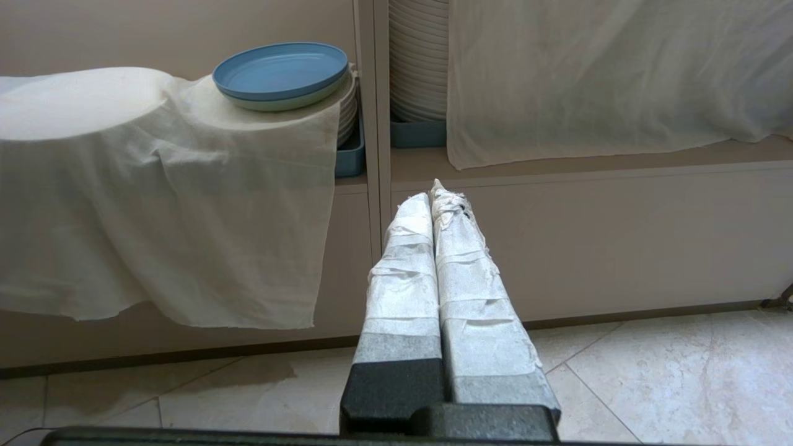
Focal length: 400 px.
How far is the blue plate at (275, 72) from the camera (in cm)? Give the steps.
Real size ≈ 18.7 cm
Edge pixels: (214, 81), (347, 62)
Size in the image = √((347 − 214)² + (81 − 62)²) = 134 px
Distance from the camera = focal length × real size / size in the image = 400 × 18.7 / 134 = 55.8 cm
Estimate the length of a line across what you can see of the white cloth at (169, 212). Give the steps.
Real size ≈ 34.7 cm
Edge pixels: (164, 312), (177, 78)
Size in the image = √((177 − 164)² + (312 − 78)²) = 234 px
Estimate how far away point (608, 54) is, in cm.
53.5
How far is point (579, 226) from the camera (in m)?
0.625
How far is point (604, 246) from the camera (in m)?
0.665
